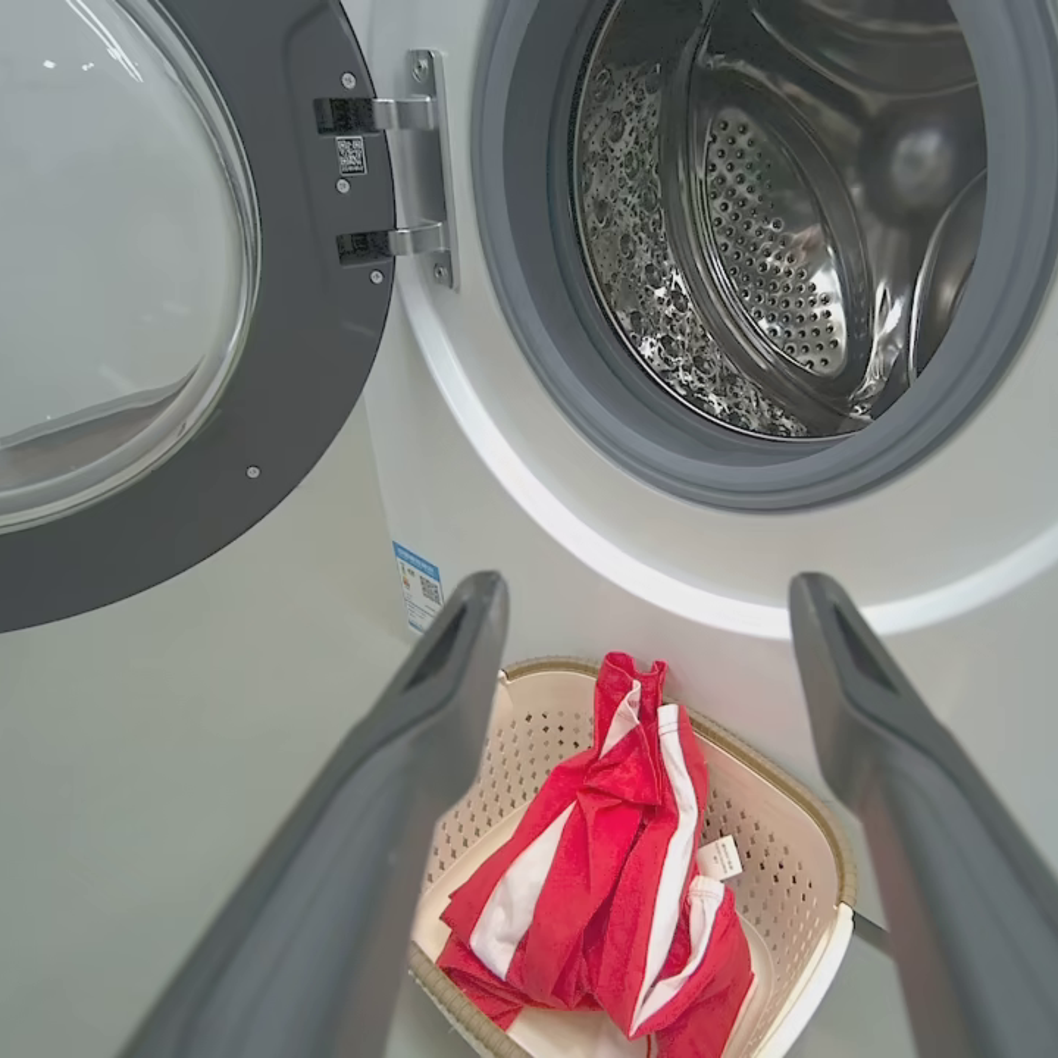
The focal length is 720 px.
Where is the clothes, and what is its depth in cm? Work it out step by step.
Position in the image: (609, 883)
Endpoints: (526, 808), (750, 954)
Size in pixels = √((750 - 526)² + (954 - 808)²) = 267 px
Real size ≈ 17.0 cm
Depth = focal length × real size / size in pixels = 720 × 17.0 / 267 = 45.8 cm
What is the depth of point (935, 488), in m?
0.351
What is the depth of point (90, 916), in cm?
51.5
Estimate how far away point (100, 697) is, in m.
0.682
